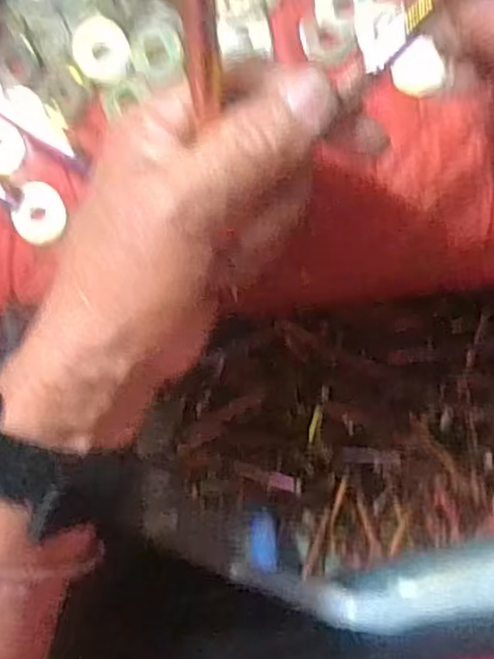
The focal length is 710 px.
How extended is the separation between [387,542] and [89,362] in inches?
21.03

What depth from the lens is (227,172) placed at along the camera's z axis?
0.653 ft

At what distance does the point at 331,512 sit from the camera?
2.240 feet

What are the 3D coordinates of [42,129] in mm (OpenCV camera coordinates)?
(-84, -82, 286)

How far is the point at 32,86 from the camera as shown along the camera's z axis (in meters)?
0.287

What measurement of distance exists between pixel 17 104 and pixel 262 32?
105 millimetres

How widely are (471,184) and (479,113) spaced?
27 millimetres

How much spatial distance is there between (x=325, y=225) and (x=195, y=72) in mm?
96

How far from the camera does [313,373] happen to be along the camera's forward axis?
2.109 feet

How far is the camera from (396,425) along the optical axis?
640mm

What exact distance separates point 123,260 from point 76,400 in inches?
1.99

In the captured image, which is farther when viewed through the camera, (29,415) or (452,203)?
(452,203)

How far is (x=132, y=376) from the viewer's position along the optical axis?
22.9cm

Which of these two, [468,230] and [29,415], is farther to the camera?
[468,230]

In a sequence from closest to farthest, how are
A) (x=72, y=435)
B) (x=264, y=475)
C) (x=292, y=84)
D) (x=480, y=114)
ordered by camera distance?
(x=292, y=84) < (x=72, y=435) < (x=480, y=114) < (x=264, y=475)

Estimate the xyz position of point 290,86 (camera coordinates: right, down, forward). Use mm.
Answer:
(13, -71, 205)

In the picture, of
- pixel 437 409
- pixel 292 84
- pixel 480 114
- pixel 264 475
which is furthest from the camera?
pixel 264 475

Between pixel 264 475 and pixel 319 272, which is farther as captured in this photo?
pixel 264 475

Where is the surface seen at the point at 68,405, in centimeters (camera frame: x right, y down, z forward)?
(-5.6, 2.3, 22.4)

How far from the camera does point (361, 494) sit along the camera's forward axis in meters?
0.669

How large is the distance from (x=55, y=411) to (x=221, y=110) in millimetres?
106

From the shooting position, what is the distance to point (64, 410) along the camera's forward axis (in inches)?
8.82

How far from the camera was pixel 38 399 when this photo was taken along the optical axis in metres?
0.221
